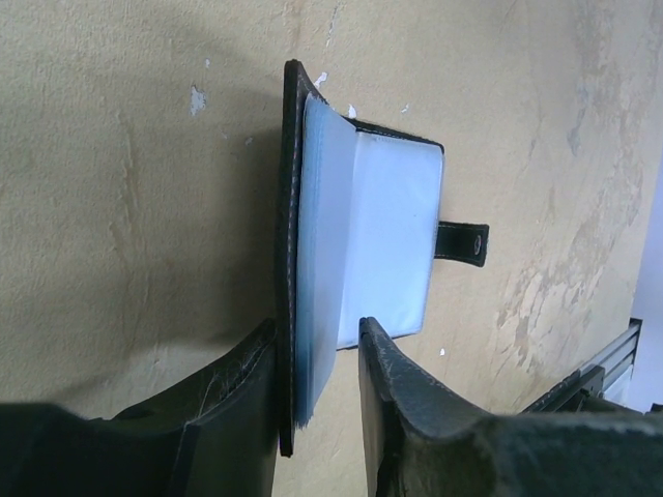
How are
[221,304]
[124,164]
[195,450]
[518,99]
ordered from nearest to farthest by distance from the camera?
[195,450] → [124,164] → [221,304] → [518,99]

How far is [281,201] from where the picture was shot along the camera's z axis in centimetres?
10.8

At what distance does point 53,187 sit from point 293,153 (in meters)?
0.068

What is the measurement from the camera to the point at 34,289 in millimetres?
123

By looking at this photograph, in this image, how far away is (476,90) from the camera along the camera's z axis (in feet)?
0.835

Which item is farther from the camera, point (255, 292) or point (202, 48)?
point (255, 292)

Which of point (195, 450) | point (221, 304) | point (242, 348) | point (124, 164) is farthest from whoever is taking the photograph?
point (221, 304)

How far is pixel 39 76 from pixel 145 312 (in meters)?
0.073

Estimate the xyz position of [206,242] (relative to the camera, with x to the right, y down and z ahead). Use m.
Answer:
(-0.043, -0.002, 0.155)

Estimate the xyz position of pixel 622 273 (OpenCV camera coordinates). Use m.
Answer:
(0.383, 0.033, 0.569)

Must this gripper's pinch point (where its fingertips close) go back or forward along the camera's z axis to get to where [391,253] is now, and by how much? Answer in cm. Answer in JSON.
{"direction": "forward", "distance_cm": 4.7}

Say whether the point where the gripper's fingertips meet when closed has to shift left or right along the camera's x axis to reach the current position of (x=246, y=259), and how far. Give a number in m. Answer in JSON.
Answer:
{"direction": "left", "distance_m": 0.029}

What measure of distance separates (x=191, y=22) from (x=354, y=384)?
0.569 feet

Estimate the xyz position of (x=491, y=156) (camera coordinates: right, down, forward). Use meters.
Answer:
(0.102, -0.058, 0.281)

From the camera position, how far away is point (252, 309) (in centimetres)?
17.4

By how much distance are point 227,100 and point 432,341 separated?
18.7cm

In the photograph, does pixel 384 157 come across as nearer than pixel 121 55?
No

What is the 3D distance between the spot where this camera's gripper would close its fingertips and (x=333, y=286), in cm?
1.4

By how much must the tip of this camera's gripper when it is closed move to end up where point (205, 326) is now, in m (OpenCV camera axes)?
(-0.042, 0.002, 0.013)

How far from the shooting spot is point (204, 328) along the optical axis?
0.161m

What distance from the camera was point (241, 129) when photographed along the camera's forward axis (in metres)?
0.157

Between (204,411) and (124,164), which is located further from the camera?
(124,164)

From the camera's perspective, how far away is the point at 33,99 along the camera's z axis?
11.5cm

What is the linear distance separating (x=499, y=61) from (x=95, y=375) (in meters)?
0.266

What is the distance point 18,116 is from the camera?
0.114 meters

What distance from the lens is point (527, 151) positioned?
1.030 ft

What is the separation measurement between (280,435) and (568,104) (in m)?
0.349
